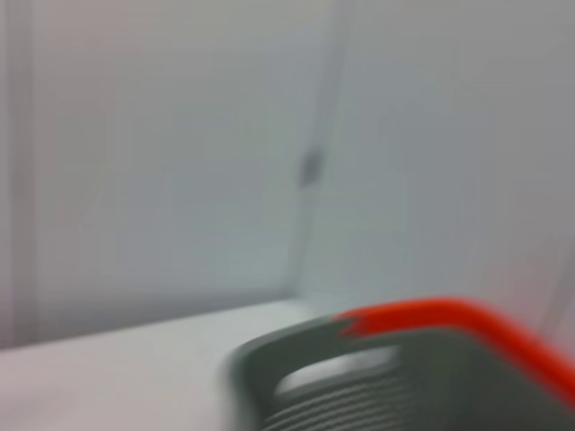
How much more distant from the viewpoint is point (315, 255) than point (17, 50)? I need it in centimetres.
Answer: Around 23.7 cm deeper.
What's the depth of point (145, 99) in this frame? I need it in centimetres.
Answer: I'd say 63.5 cm.
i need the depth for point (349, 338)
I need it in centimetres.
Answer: Estimated at 44.7 cm.
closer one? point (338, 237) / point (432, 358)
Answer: Point (432, 358) is closest.
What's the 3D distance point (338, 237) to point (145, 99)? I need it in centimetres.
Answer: Somewhere around 31.0 cm.
